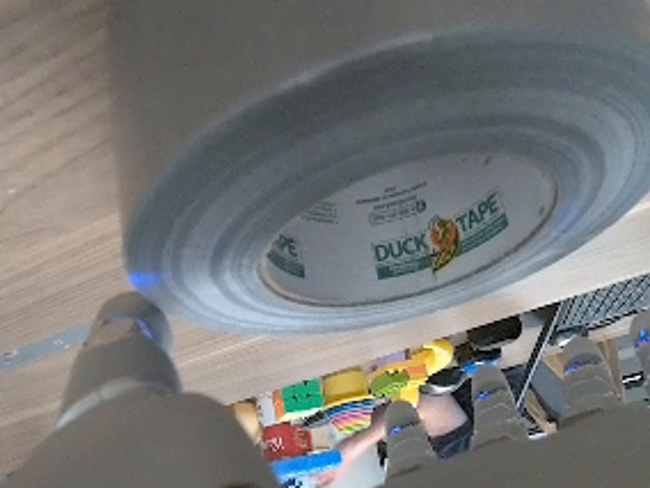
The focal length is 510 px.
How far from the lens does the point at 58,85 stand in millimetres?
140

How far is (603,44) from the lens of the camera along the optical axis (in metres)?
0.085

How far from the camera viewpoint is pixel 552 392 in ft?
4.593

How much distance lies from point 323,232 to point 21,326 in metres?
0.173

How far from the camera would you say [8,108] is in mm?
144

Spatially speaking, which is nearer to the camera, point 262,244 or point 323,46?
point 323,46

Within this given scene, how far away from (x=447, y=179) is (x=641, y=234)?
0.226m

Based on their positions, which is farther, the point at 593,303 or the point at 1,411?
the point at 593,303

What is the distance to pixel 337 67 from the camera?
0.264ft

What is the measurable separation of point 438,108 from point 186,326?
0.248 metres

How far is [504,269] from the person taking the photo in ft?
0.541

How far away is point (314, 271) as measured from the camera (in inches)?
6.52

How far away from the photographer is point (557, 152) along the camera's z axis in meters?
0.108

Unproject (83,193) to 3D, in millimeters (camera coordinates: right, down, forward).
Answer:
(-77, -14, 179)

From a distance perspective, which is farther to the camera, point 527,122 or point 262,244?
point 262,244

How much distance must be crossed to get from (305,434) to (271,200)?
70.8cm

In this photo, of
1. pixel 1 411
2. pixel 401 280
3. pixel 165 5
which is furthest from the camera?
pixel 1 411

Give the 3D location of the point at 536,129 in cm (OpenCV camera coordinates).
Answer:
(4.2, -2.1, 9.9)

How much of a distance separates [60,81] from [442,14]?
102 millimetres

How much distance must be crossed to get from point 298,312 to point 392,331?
258 millimetres

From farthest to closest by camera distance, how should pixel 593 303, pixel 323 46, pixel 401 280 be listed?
pixel 593 303 > pixel 401 280 > pixel 323 46

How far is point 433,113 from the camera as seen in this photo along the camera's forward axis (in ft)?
0.295

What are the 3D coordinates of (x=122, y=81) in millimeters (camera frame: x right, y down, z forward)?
(-40, -29, 114)
